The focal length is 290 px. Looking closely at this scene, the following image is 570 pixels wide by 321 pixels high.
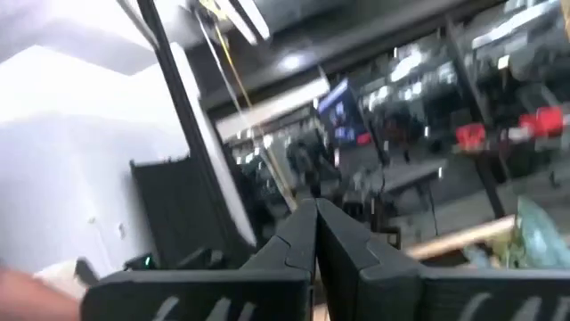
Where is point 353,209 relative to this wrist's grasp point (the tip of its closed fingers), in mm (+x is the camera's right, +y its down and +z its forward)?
(126, 86, 516)

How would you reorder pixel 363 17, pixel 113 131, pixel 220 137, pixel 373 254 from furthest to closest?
pixel 220 137, pixel 363 17, pixel 113 131, pixel 373 254

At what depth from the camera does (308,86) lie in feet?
12.830

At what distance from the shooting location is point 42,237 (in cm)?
266.3

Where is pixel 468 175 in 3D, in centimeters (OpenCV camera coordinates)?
(227.9, 17.1, 367.1)

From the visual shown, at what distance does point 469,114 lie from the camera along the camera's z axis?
365.1 centimetres

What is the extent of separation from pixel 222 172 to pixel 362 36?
2622 mm

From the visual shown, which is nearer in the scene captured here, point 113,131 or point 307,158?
point 113,131

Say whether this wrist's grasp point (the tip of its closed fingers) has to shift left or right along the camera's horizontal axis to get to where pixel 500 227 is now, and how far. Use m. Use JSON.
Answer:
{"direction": "right", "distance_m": 0.581}

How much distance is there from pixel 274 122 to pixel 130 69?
1.991m

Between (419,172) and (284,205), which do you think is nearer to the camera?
(419,172)

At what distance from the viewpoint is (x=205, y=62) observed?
4.034 metres

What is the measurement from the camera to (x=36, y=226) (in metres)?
2.666

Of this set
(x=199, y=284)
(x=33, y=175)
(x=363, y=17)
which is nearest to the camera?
(x=199, y=284)

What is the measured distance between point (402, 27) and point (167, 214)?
3670 millimetres

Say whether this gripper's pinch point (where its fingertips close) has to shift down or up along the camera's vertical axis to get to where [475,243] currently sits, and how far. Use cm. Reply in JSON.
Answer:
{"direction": "down", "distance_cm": 20.0}

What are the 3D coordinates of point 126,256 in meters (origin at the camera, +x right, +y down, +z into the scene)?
(-1.721, 0.997, 3.023)

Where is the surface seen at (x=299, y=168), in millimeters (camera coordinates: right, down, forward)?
(137, 87, 4055)

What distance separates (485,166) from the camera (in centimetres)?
263.9

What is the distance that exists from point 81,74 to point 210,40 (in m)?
1.571

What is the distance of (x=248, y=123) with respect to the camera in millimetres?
4063

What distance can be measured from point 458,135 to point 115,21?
3.786m

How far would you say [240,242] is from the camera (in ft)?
2.614

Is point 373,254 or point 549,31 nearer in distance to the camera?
point 373,254

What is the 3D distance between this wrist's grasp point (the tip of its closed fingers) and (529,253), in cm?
35.4

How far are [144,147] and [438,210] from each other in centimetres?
382.0

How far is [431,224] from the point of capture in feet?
11.136
